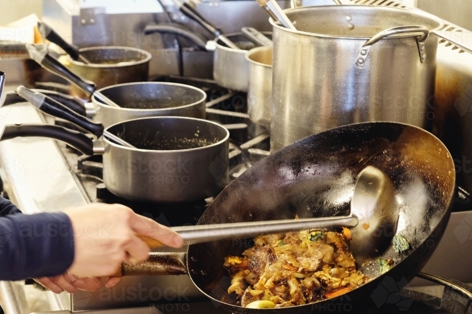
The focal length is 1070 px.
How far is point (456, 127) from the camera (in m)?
1.74
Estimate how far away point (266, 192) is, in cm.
164.0
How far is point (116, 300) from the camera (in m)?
1.71
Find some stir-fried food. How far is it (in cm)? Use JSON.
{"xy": [294, 269], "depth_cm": 152.6}
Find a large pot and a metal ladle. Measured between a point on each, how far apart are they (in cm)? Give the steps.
Large pot: pixel (352, 69), depth: about 166.2 cm
Metal ladle: pixel (359, 220), depth: about 154.6 cm
Gap in the image plane: about 23.4 cm
Depth gap = 166.2 - 154.6 = 11.6 cm
Total distance = sqrt(gap in the image plane^2 + depth gap^2) = sqrt(23.4^2 + 11.6^2) = 26.1 cm
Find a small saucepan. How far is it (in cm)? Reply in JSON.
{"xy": [153, 157], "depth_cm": 176.3}
